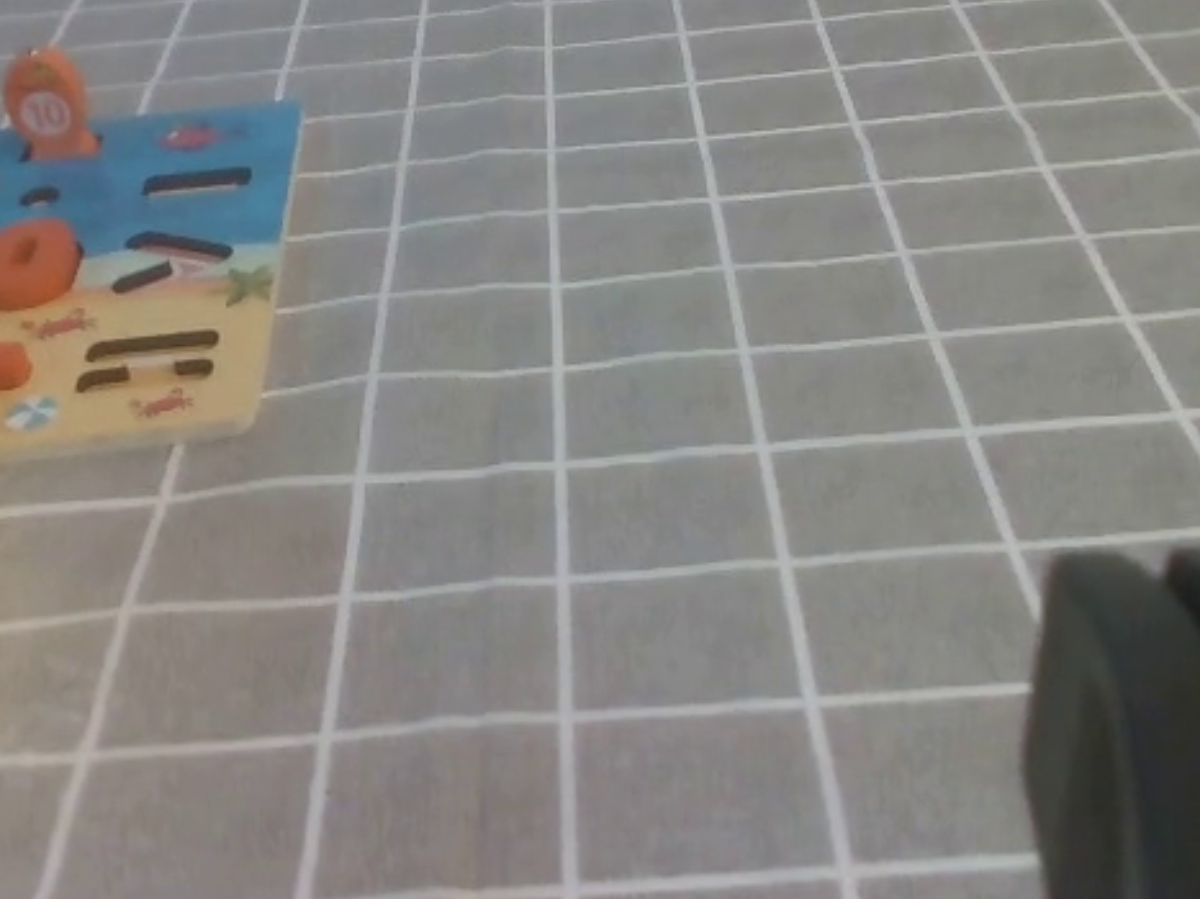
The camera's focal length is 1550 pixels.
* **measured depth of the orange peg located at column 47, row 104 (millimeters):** 503
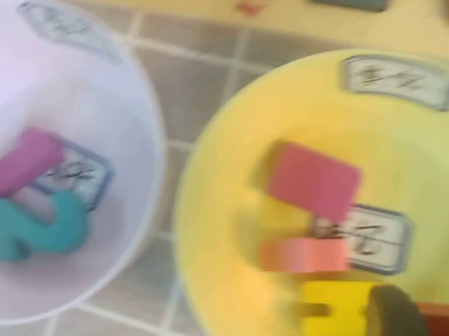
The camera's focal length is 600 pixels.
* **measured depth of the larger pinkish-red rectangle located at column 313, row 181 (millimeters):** 230
